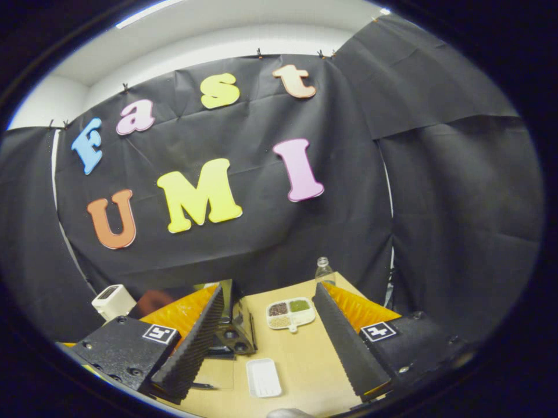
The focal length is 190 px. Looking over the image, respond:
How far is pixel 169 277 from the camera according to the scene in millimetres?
738

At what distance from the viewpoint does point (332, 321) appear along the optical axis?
0.327 ft

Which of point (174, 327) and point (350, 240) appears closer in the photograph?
point (174, 327)

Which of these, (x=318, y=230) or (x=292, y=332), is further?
(x=318, y=230)

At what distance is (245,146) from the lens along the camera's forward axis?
0.786 metres

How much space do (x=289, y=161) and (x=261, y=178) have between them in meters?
0.152

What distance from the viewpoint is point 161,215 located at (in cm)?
72.8

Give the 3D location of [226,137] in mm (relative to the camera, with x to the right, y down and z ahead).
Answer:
(-228, -366, 773)

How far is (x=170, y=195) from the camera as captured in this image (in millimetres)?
733

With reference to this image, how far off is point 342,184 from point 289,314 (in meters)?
0.665

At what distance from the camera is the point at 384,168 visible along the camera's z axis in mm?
857

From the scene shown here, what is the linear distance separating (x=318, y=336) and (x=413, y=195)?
749 mm

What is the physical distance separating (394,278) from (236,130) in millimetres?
1244

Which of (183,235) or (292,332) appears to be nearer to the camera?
(292,332)

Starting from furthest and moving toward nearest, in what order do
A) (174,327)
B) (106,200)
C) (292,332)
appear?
(106,200), (292,332), (174,327)

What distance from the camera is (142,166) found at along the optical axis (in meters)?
0.689

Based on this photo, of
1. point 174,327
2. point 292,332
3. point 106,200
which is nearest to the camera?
point 174,327

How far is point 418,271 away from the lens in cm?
70.7

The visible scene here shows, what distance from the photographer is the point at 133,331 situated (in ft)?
0.166

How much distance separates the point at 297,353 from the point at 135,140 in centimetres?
114.8

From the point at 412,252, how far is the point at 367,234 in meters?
0.276

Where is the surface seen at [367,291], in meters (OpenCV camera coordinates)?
(0.542, 0.551, 0.938)

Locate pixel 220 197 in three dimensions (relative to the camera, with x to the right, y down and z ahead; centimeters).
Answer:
(-24.8, -5.9, 77.8)
